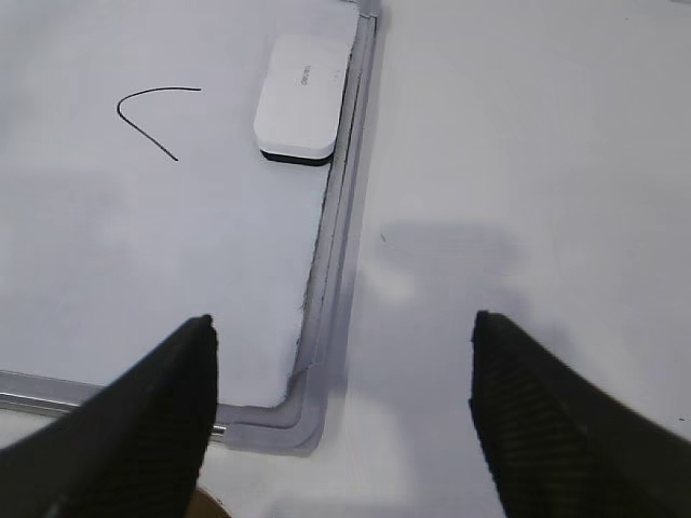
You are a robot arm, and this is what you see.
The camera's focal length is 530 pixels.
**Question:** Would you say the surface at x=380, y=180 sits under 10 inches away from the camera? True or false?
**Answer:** false

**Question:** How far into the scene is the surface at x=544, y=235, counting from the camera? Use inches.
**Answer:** Depth: 15.5 inches.

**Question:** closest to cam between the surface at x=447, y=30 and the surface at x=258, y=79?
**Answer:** It looks like the surface at x=258, y=79 is nearer.

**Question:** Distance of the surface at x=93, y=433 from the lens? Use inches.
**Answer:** Roughly 2.9 inches from the viewpoint.

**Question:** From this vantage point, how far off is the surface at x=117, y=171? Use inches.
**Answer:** Looks like 15.3 inches.

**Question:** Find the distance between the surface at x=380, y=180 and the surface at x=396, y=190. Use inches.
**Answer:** Estimated: 0.6 inches.

